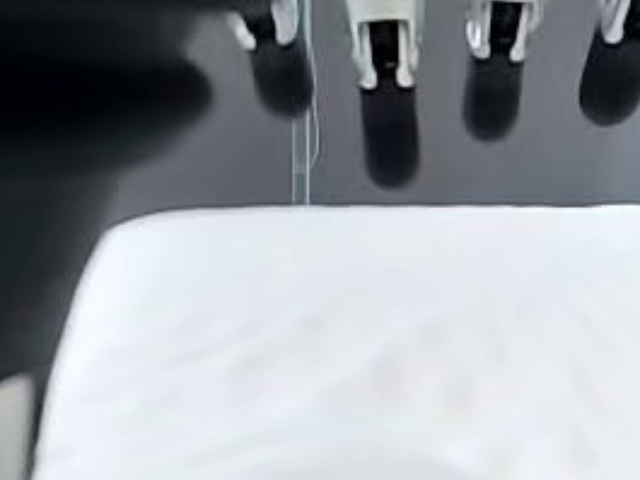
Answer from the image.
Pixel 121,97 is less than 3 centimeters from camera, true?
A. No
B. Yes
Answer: A
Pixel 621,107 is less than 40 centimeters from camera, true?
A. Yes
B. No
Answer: A
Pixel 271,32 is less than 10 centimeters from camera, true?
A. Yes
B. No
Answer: B
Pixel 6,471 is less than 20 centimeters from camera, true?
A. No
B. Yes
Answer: B
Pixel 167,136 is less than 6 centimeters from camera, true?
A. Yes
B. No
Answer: B
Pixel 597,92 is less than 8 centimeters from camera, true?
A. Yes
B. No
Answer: B
